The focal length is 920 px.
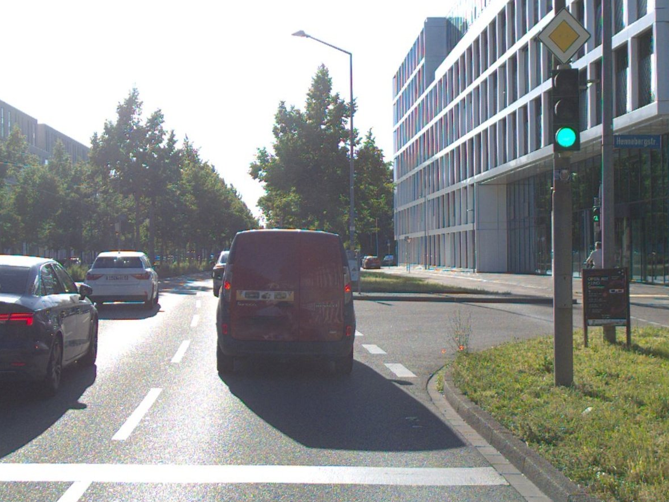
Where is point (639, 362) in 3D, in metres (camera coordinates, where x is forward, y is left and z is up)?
(11.47, -3.76, -1.31)

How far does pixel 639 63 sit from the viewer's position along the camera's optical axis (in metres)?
38.5

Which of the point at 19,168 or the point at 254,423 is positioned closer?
the point at 254,423

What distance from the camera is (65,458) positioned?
6892 mm

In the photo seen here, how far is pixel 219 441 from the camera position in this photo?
746 centimetres

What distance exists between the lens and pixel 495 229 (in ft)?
230

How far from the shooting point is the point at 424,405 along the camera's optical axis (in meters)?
9.44

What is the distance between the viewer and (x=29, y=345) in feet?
28.3

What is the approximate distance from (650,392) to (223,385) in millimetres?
4626

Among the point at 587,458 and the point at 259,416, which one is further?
the point at 259,416

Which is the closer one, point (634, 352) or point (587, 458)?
point (587, 458)

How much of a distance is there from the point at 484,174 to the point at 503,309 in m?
44.0

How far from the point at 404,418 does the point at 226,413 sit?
5.55ft

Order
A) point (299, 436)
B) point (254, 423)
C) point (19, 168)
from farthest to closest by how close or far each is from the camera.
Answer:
point (19, 168), point (254, 423), point (299, 436)

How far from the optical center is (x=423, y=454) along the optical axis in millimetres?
7012

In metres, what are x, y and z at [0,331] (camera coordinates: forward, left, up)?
(8.39, 3.06, -0.70)

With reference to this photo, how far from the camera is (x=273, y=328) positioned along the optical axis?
10966mm

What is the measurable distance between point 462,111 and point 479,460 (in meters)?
70.7

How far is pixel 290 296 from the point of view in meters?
11.0

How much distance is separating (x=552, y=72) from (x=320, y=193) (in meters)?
14.2

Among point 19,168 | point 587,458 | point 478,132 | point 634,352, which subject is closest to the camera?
point 587,458

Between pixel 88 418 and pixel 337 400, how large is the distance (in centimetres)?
260

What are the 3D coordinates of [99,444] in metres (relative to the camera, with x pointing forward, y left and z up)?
(7.27, 1.86, -1.45)
